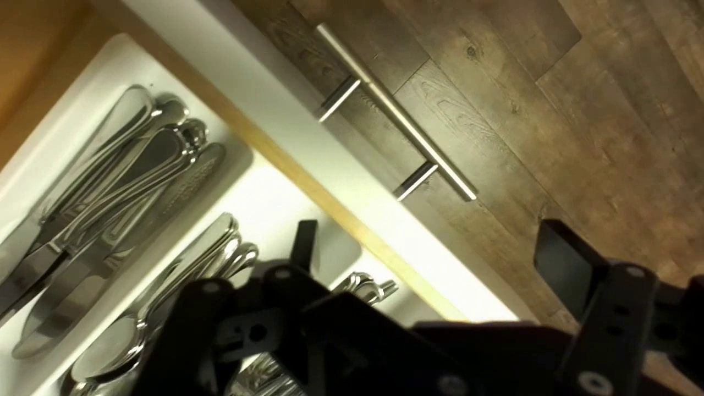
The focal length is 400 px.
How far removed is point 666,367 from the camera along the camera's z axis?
1444mm

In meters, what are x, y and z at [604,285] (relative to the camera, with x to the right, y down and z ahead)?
(0.067, 0.023, 0.108)

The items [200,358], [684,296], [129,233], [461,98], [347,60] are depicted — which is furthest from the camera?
[461,98]

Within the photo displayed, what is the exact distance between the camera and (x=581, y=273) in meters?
0.130

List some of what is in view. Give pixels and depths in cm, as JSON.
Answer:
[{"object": "handle", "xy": [396, 115], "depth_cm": 28.3}]

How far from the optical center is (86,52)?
0.217 meters

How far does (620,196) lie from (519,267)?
1.151 feet

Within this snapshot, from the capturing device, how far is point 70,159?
0.257m

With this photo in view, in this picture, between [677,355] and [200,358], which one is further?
[677,355]

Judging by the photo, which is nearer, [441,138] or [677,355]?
[677,355]

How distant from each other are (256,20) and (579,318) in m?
0.963

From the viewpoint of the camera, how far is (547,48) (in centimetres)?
100.8

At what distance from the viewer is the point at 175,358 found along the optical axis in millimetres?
84

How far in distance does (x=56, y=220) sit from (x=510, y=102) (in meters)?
1.019

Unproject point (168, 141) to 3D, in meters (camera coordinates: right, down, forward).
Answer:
(-0.130, -0.040, 0.282)

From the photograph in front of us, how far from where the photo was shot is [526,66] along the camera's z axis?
1.020m

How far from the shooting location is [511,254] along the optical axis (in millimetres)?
1206
